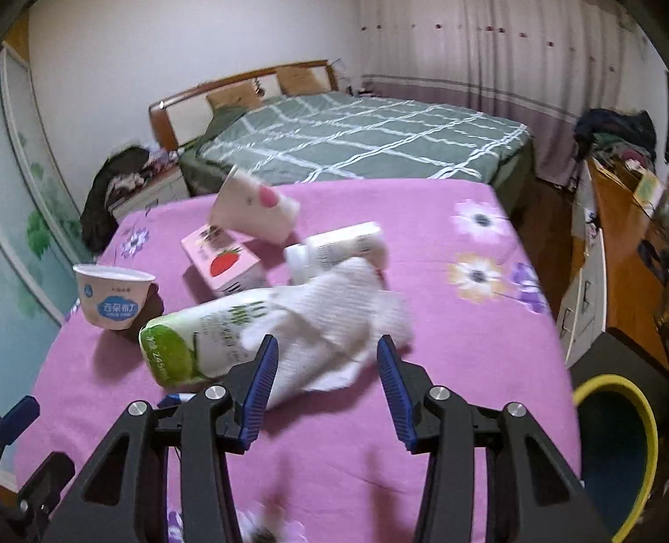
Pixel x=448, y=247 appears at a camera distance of 26 cm.
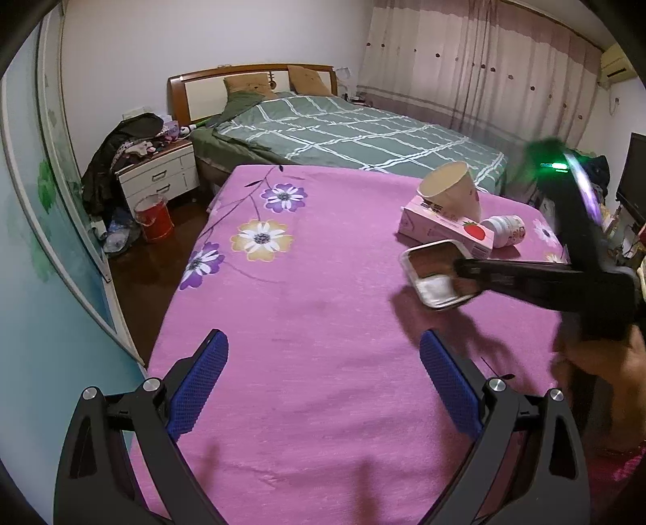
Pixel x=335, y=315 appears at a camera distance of 22 cm.
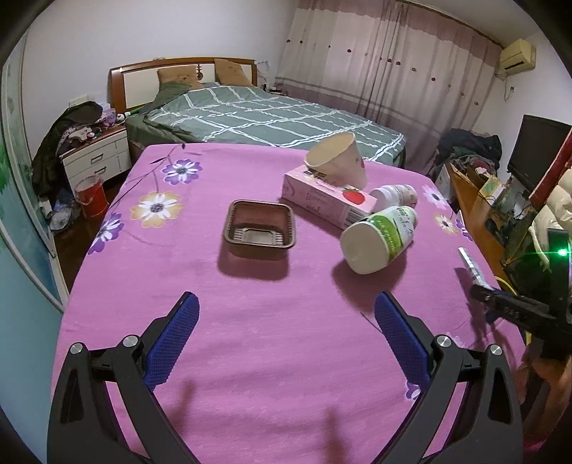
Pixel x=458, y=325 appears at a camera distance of 18 cm.
